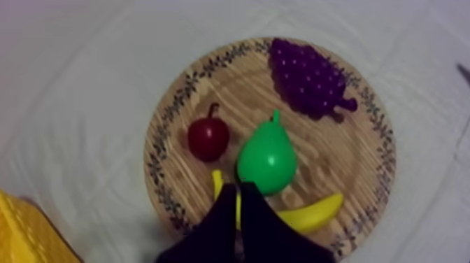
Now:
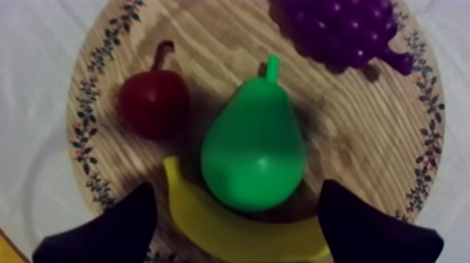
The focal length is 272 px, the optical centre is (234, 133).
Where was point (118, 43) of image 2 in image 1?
[183, 104]
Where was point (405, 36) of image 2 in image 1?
[359, 91]
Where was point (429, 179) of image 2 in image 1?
[389, 180]
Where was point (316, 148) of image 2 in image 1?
[306, 165]
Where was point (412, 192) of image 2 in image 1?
[377, 189]
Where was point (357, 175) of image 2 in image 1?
[335, 181]
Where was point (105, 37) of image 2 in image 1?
[174, 100]
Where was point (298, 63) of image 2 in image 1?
[292, 116]
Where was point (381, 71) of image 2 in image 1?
[345, 116]
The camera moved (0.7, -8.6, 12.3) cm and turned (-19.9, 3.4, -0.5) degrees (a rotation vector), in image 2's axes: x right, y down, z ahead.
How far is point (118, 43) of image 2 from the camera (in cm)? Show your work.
Same point in image 1: (183, 104)
Lens distortion: too large to triangulate
Depth by eye ≈ 20.2 cm
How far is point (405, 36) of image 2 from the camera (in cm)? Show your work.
Same point in image 1: (359, 91)
Lens distortion: too large to triangulate
Depth by eye ≈ 18.8 cm
